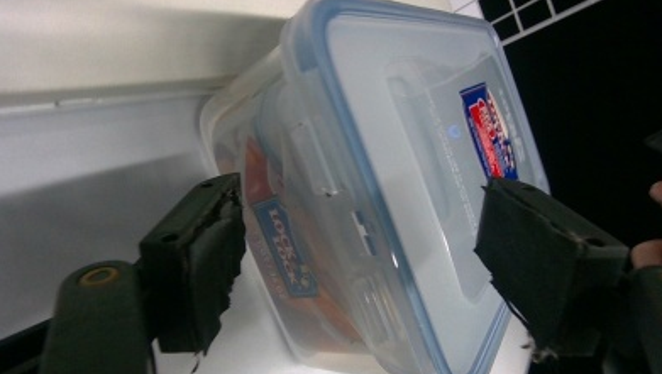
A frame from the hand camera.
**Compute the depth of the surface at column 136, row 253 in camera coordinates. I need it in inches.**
4.4 in

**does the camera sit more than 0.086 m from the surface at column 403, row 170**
Yes

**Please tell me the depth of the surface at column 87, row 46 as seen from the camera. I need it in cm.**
10.3 cm

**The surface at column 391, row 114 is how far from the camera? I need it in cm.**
11.0 cm

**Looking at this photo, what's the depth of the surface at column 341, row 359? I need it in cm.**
13.1 cm

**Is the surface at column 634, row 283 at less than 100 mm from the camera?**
Yes

